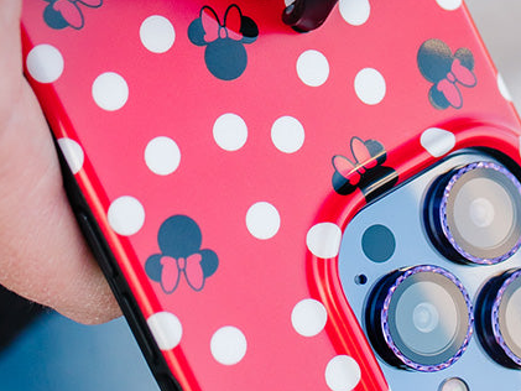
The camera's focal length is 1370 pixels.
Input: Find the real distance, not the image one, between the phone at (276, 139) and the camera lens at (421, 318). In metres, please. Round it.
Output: 0.04m.
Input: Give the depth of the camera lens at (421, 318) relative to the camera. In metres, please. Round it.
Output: 0.22m.
